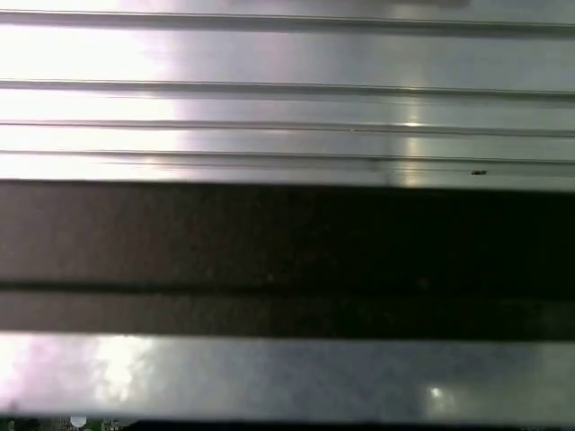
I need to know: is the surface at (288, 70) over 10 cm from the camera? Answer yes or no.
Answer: yes
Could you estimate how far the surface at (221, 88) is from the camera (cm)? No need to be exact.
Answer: It's about 20 cm away.
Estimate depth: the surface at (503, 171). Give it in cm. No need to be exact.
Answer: Its depth is about 21 cm.
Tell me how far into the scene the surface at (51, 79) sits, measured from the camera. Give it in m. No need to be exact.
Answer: The surface at (51, 79) sits about 0.20 m away.
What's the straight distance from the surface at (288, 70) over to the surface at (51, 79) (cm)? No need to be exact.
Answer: About 14 cm.
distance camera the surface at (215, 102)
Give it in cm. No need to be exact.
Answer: Roughly 20 cm.
